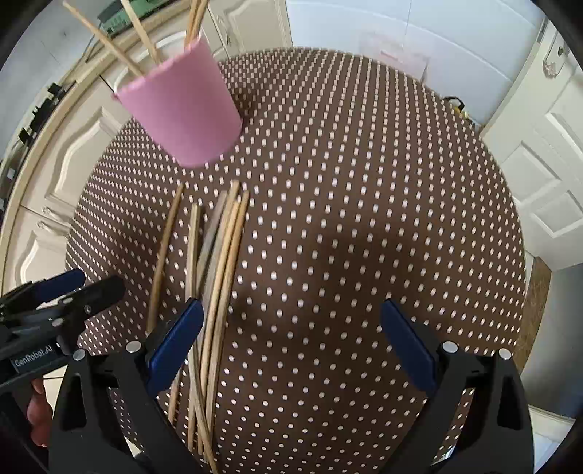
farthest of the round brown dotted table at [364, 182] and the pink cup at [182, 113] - The round brown dotted table
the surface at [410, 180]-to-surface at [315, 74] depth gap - 2.0 inches
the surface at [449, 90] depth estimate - 22.4 inches
